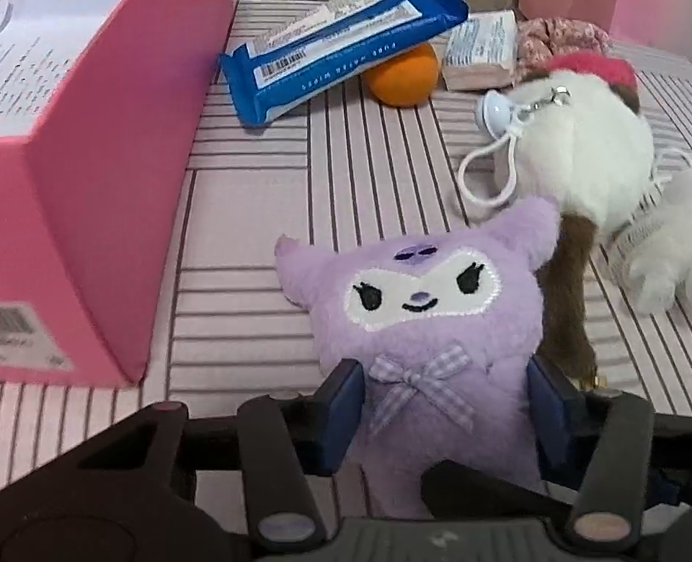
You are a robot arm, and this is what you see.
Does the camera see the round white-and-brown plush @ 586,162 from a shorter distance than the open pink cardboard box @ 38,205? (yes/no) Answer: No.
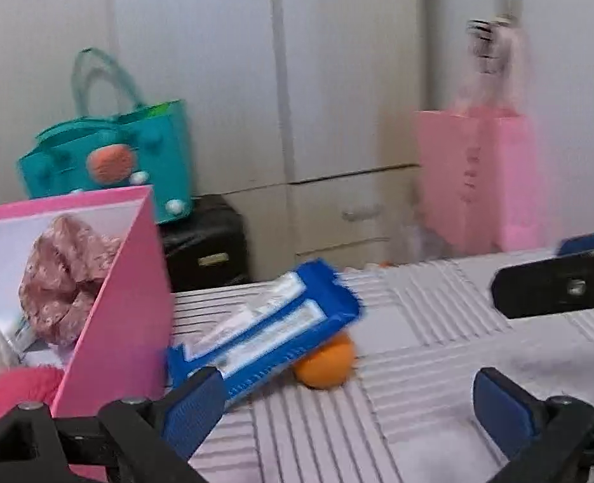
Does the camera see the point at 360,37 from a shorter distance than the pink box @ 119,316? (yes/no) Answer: No.
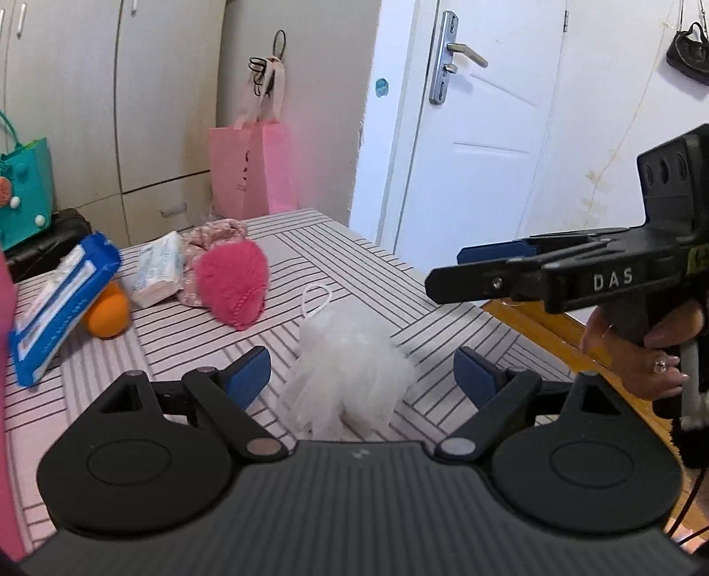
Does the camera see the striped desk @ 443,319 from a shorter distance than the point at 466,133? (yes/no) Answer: Yes.
